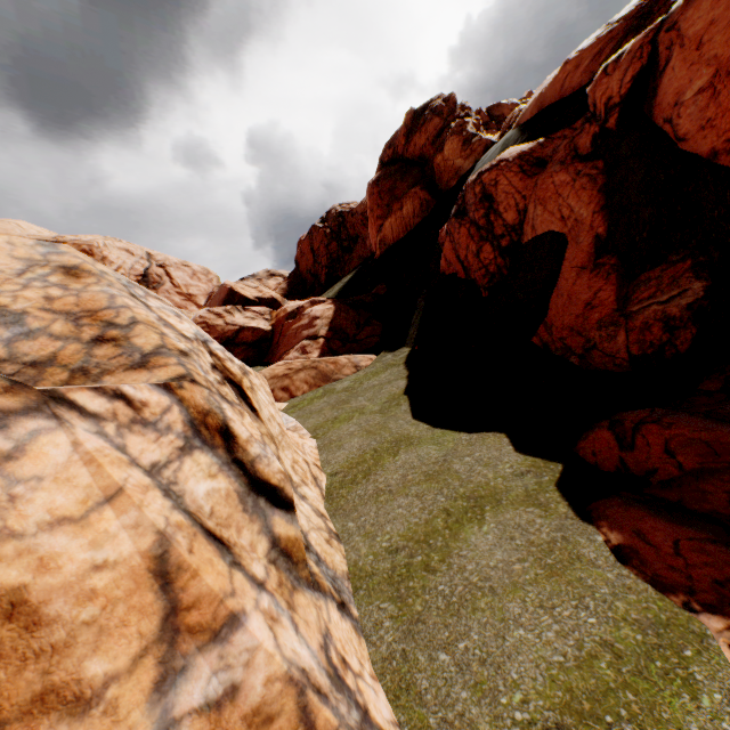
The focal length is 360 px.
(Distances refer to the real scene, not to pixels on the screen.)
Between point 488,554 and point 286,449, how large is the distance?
14.2ft

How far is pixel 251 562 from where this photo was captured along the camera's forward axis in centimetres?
410

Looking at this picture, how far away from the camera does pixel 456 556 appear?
5.91 meters

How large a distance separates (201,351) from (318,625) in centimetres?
450

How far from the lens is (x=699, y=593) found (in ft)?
14.5

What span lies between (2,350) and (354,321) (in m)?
18.4

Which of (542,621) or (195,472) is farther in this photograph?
(542,621)

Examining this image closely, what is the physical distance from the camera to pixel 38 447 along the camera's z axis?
313 cm

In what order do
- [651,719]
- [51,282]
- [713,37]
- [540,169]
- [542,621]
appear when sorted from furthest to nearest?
[540,169] > [713,37] > [51,282] > [542,621] > [651,719]

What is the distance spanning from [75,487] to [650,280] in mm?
11549

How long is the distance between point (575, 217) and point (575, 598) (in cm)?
1038

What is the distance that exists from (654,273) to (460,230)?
777 centimetres

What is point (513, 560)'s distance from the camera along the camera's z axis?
559 cm

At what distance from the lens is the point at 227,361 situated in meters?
7.51

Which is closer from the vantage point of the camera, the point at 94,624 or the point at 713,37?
the point at 94,624

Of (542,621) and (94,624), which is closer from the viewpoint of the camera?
(94,624)

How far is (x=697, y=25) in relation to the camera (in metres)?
8.27

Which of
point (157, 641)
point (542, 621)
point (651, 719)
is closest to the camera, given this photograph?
point (157, 641)

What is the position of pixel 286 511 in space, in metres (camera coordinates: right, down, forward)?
(-1.10, 2.06, 5.13)

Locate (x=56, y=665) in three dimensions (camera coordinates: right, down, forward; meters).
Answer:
(-2.05, 1.99, 2.42)

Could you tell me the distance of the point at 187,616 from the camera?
3104mm

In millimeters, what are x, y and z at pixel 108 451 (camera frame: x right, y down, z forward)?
(-2505, 842, 3570)

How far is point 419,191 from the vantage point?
2767 centimetres
